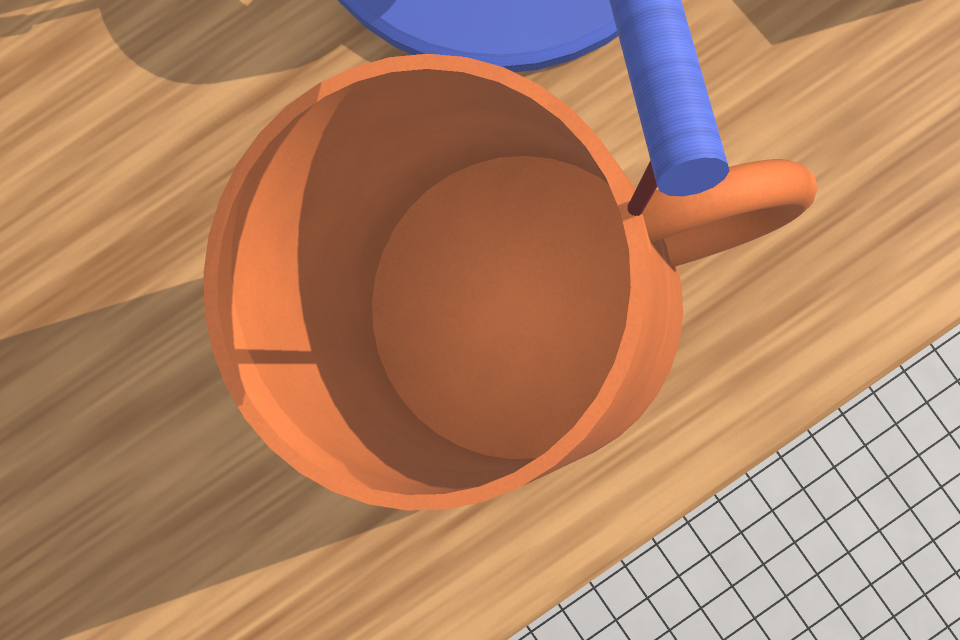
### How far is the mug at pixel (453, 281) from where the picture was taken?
37.5 cm.

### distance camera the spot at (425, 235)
37.7 cm.

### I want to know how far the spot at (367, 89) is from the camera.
27.6 cm.

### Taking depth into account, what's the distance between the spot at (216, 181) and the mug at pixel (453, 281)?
10.3 cm.

